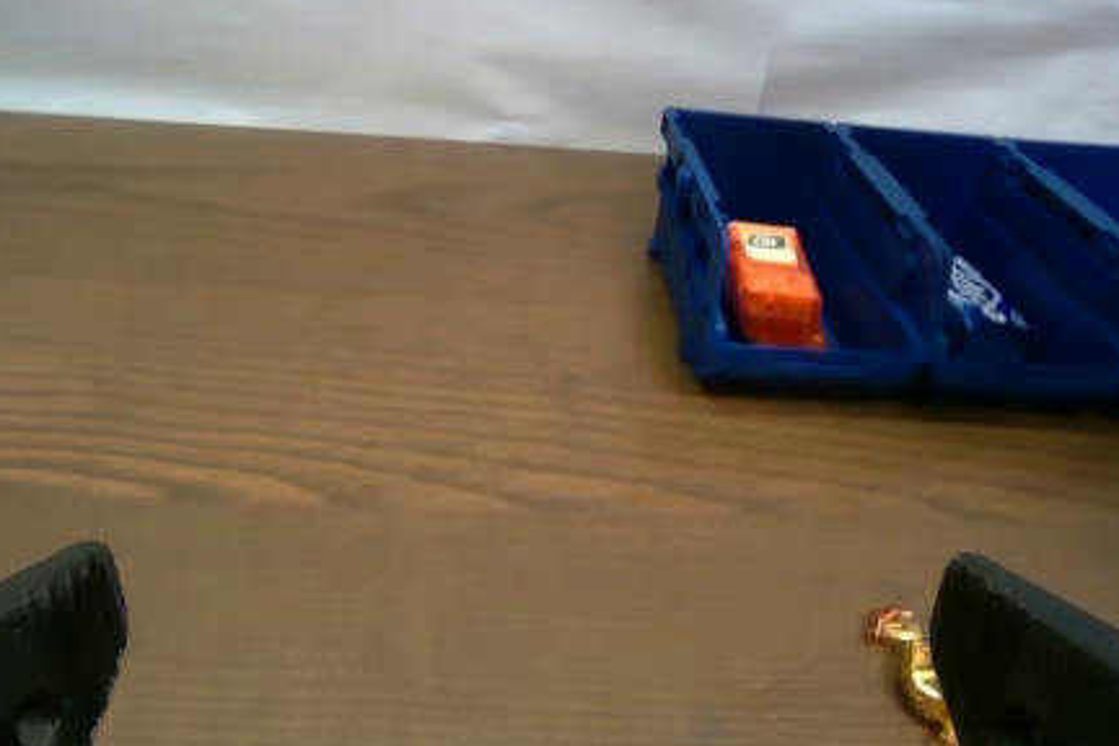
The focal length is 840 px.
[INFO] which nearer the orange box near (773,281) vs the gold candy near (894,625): The gold candy.
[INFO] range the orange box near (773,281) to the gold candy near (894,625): 16.3 cm.
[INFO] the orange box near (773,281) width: 4.2 cm.
